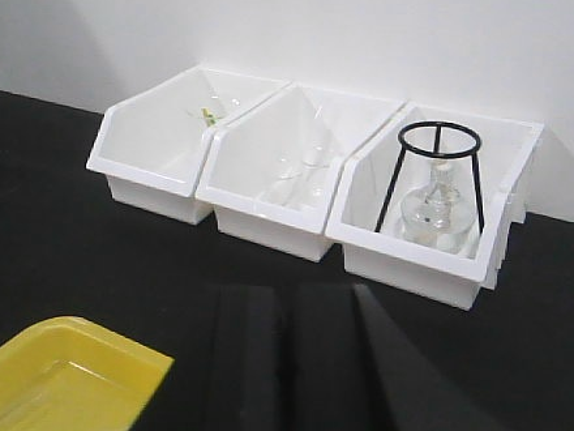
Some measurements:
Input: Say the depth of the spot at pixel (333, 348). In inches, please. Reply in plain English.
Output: The estimated depth of the spot at pixel (333, 348) from the camera is 3.8 inches.
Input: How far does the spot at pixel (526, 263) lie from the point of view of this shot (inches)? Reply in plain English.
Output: The spot at pixel (526, 263) has a depth from the camera of 27.1 inches.
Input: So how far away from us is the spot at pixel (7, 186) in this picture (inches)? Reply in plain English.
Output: Seen from the camera, the spot at pixel (7, 186) lies at a depth of 33.5 inches.
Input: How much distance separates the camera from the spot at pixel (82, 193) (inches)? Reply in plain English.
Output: The distance between the camera and the spot at pixel (82, 193) comes out to 32.7 inches.
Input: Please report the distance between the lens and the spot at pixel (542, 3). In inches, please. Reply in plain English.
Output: The depth of the spot at pixel (542, 3) is 25.9 inches.
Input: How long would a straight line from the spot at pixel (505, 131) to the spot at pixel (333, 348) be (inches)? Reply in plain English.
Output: The straight-line distance between the spot at pixel (505, 131) and the spot at pixel (333, 348) is 26.9 inches.
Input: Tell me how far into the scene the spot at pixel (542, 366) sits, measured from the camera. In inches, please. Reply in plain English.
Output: The camera sees the spot at pixel (542, 366) at a depth of 22.2 inches.
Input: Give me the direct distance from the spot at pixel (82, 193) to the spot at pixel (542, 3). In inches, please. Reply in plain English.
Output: In the real scene, the spot at pixel (82, 193) and the spot at pixel (542, 3) are separated by 23.0 inches, point to point.
